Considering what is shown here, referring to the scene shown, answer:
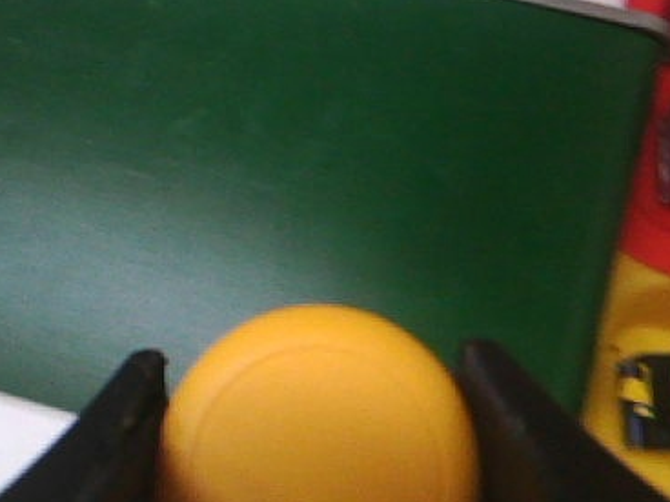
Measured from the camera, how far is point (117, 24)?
26.2 centimetres

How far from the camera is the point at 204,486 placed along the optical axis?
102 mm

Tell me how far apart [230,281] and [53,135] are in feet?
0.22

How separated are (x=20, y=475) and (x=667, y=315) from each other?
248 mm

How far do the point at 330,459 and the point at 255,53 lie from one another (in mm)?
179

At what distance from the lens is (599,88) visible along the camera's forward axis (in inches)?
10.24

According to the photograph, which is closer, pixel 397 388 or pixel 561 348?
pixel 397 388

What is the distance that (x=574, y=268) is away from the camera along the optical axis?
0.25 metres

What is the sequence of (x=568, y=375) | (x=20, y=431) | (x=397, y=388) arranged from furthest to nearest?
(x=20, y=431), (x=568, y=375), (x=397, y=388)

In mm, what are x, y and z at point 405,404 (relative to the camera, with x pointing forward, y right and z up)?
(105, 8, -17)

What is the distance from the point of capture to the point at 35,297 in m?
0.24

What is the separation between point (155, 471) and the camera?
10.0cm

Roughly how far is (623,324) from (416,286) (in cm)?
8.6

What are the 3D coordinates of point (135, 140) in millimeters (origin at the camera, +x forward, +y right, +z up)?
(255, -57, 32)

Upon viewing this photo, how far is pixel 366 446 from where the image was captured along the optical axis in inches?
4.07

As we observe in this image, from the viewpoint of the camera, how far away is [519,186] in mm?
253

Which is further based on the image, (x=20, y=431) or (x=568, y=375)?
(x=20, y=431)

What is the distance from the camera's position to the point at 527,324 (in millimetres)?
245

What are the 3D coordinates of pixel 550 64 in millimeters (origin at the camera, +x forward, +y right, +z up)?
(261, 63, 55)

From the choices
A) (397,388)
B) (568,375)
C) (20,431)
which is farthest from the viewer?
(20,431)

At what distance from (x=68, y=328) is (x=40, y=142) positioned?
54 mm

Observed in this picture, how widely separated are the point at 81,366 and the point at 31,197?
0.05 meters

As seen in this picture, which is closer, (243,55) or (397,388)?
(397,388)
